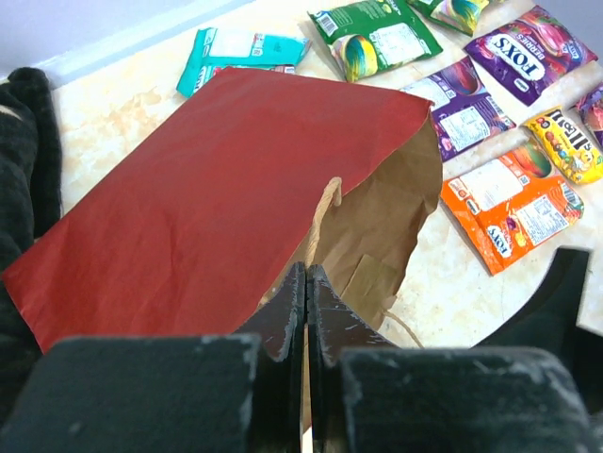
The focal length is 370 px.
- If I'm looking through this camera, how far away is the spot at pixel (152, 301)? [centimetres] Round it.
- 27 cm
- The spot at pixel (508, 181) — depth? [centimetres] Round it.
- 48 cm
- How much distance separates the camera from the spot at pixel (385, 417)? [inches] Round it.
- 1 in
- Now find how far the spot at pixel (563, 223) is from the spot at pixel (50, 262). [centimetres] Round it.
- 59 cm
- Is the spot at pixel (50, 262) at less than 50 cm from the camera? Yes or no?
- yes
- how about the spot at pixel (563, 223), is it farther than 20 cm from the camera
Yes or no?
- yes
